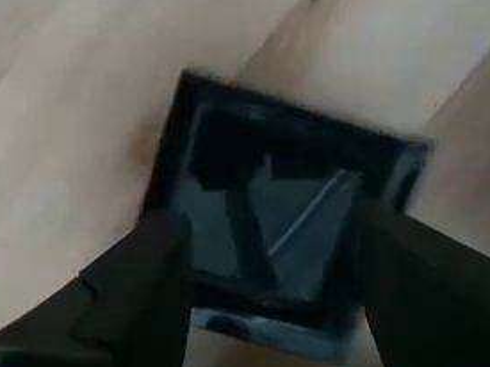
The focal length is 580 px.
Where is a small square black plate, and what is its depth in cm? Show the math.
Position in the image: (266, 168)
Endpoints: (237, 338), (304, 111)
Size in pixels = sqrt((304 - 237)^2 + (338 - 111)^2) = 237 px
Real size: about 6.0 cm
Depth = focal length * real size / size in pixels = 580 * 6.0 / 237 = 14.7 cm
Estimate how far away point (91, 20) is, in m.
0.141
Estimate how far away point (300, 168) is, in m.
0.138
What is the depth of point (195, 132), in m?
0.137
